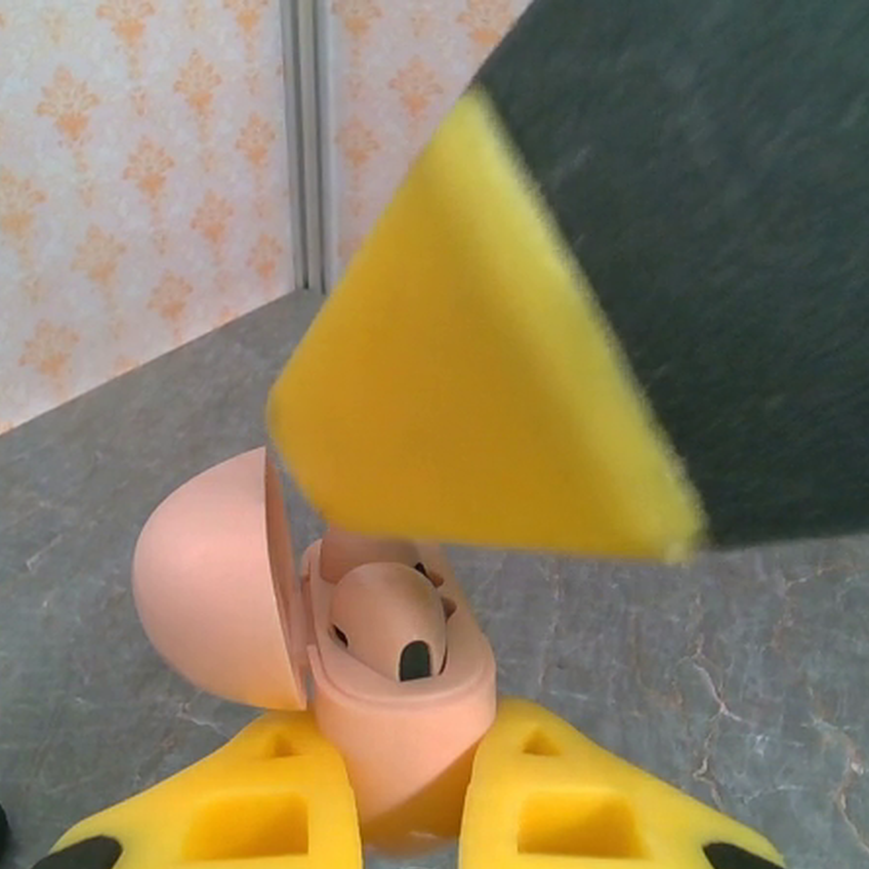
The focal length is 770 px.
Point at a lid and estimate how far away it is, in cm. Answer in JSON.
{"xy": [219, 606], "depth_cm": 7.4}
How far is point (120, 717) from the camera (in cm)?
40.0
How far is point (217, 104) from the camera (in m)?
0.735
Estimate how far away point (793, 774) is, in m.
0.382
